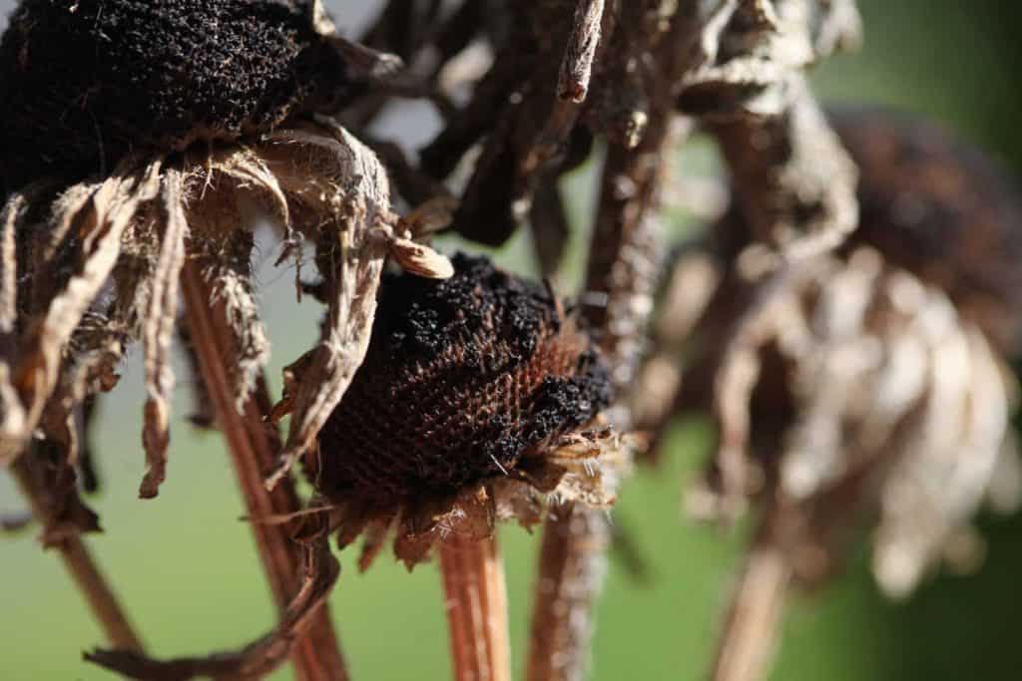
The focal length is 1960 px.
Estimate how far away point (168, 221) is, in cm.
9.9
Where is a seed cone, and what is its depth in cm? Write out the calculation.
Pixel: (460, 402)
Edges: (337, 501), (561, 316)
Size in pixels = √((561 − 337)² + (501 − 316)²) = 291 px
Physical size ≈ 1.5 cm
Depth = focal length × physical size ÷ size in pixels = 1960 × 1.5 ÷ 291 = 10.1 cm
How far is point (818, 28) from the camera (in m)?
0.121
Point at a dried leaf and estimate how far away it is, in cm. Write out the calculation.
Pixel: (336, 260)
Edges: (271, 484), (339, 129)
Size in pixels = √((339 − 271)² + (484 − 129)²) = 361 px
Physical size ≈ 1.9 cm
Depth = focal length × physical size ÷ size in pixels = 1960 × 1.9 ÷ 361 = 10.3 cm
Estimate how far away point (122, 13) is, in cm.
9.9
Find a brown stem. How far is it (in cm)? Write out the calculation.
Pixel: (80, 565)
Edges: (14, 462), (135, 651)
Size in pixels = √((135 − 14)² + (651 − 462)²) = 224 px
Physical size ≈ 1.3 cm
Depth = focal length × physical size ÷ size in pixels = 1960 × 1.3 ÷ 224 = 11.4 cm
